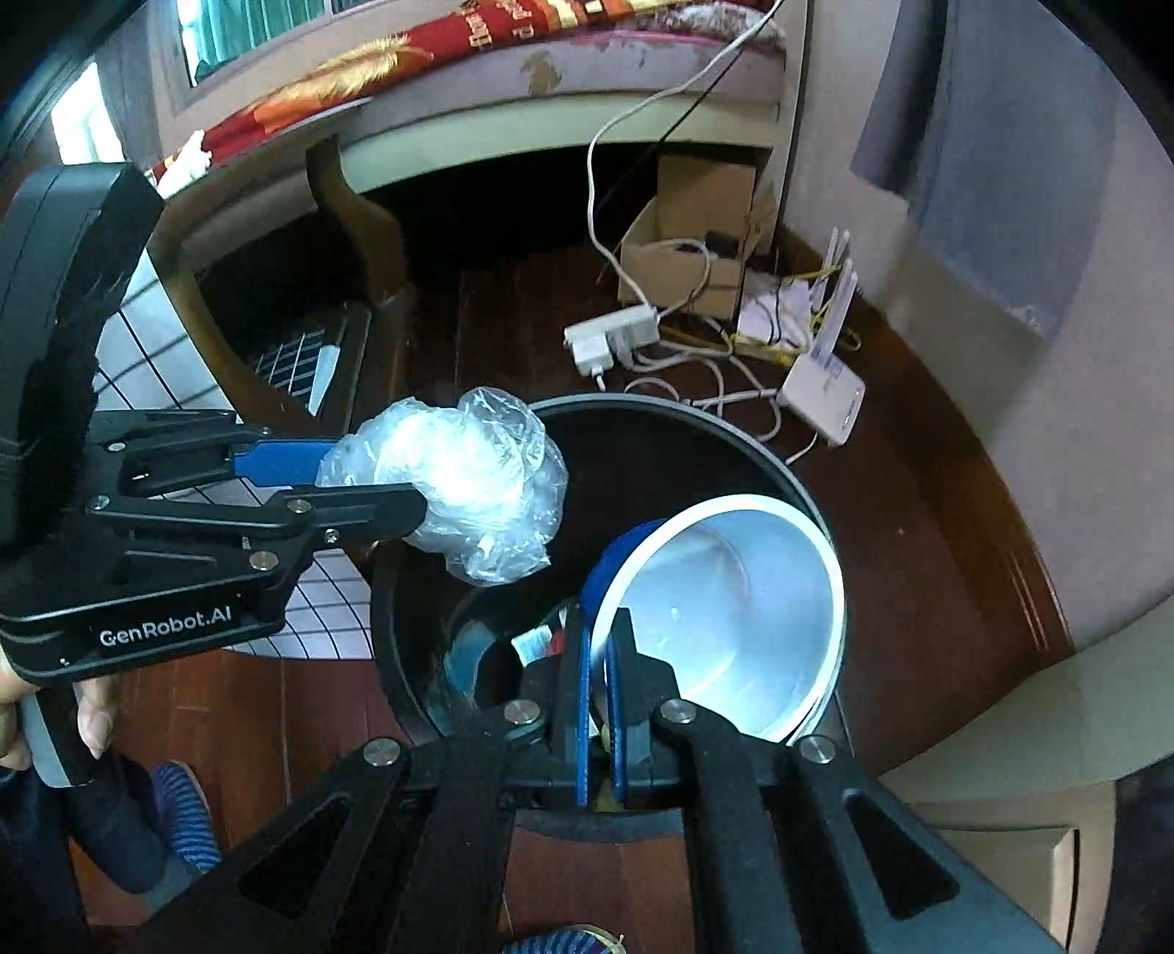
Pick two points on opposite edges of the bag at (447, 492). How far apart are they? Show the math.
Actual size ≈ 6.3 cm
Opposite edges: (412, 546), (512, 395)
Size in pixels = sqrt((512 - 412)^2 + (546 - 395)^2) = 181 px
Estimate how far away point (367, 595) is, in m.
0.392
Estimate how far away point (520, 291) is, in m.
0.755
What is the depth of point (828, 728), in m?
0.367
